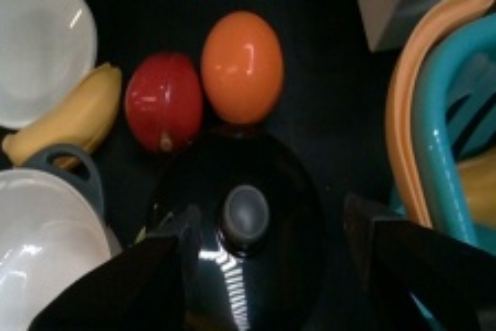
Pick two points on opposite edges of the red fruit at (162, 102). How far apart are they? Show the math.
Real size ≈ 4.8 cm
Edge pixels: (124, 102), (201, 102)
Size in the image = 201 − 124 = 77 px
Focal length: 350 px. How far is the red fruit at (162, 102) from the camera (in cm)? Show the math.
Distance from the camera = focal length × real size ÷ size in the image = 350 × 4.8 ÷ 77 = 21.8 cm
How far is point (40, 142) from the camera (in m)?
0.23
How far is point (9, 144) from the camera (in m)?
0.23
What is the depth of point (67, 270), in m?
0.22
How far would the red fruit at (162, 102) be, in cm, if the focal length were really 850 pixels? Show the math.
Distance from the camera = focal length × real size ÷ size in the image = 850 × 4.8 ÷ 77 = 53.0 cm
